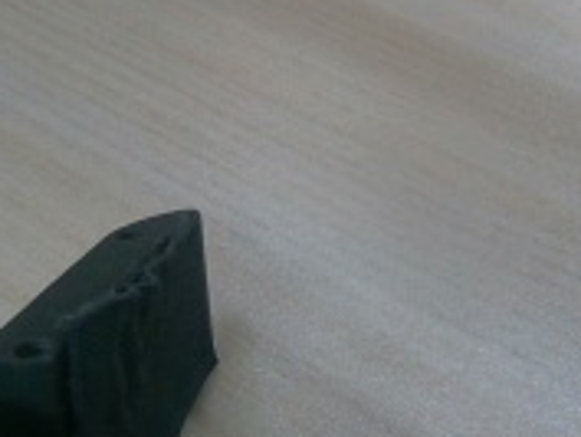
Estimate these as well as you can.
**So how far away from us is the spot at (241, 277) in this picture (inches)?**
approximately 4.6 inches

**So how far away from us is the spot at (329, 152) in this picture (inches)?**
approximately 4.9 inches

**So how far away from us is the spot at (415, 175) in this picture (inches)?**
approximately 4.7 inches

**So how far away from us is the spot at (283, 248) in this picture (inches)?**
approximately 4.6 inches

**So how far away from us is the spot at (523, 60) in this picture (inches)?**
approximately 5.0 inches

**So how far away from us is the spot at (484, 267) in this picture (inches)?**
approximately 4.3 inches

**camera to the spot at (369, 37) distance pls
[inches]**
approximately 5.3 inches

